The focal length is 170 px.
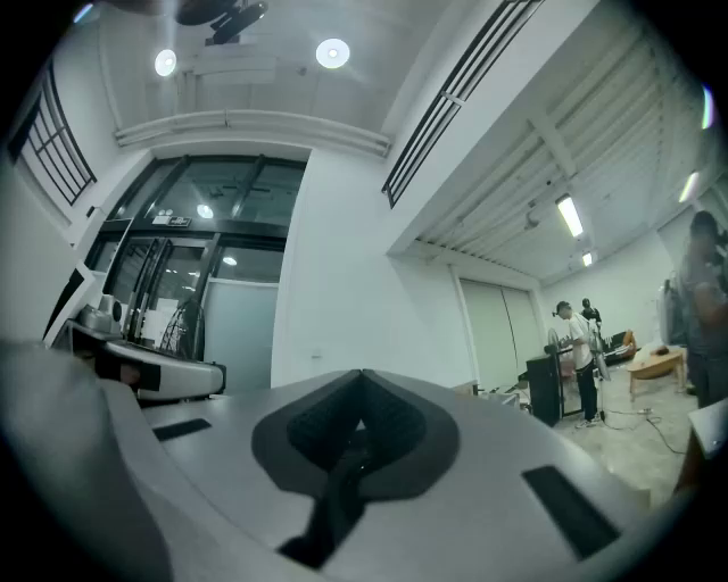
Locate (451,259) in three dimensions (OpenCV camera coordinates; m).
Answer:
(1.309, -0.423, 2.412)

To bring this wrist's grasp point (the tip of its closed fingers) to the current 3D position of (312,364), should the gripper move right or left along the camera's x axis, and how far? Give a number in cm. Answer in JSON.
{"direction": "left", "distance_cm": 43.2}

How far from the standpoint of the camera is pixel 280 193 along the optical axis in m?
2.432

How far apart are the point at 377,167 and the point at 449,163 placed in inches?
90.03

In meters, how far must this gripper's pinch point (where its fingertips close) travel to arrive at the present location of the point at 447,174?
1.524

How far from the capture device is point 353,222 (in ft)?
6.911

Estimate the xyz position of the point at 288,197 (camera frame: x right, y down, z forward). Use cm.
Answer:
(-122.1, -145.8, 244.4)

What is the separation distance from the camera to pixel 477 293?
9.044 ft

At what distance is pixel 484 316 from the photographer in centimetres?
260.7

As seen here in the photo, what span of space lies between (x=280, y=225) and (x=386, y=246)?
137.0cm

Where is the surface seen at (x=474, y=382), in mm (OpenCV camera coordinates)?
(1381, 1187, 1766)

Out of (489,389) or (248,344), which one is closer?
(248,344)

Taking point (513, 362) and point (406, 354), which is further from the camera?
point (513, 362)

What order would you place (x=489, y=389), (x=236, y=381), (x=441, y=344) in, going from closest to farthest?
(x=236, y=381) → (x=441, y=344) → (x=489, y=389)

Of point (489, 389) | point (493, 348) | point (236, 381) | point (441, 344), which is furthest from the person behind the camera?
point (493, 348)

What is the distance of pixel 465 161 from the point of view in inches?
38.59

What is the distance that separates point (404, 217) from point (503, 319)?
9.519 feet

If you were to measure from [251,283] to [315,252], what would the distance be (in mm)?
811

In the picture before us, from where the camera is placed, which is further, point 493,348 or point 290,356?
point 493,348

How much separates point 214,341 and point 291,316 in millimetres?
919

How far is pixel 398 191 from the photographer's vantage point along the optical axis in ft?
7.356

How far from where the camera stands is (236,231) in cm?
176.8

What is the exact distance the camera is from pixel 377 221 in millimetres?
2268

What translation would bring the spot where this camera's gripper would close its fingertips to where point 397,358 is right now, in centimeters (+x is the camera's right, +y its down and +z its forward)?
(33.8, 65.4, 151.1)

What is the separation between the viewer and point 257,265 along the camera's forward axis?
6.179 ft

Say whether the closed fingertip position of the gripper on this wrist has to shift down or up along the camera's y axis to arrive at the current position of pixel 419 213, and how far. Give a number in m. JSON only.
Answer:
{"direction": "up", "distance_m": 0.744}

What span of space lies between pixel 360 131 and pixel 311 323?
3.361 metres
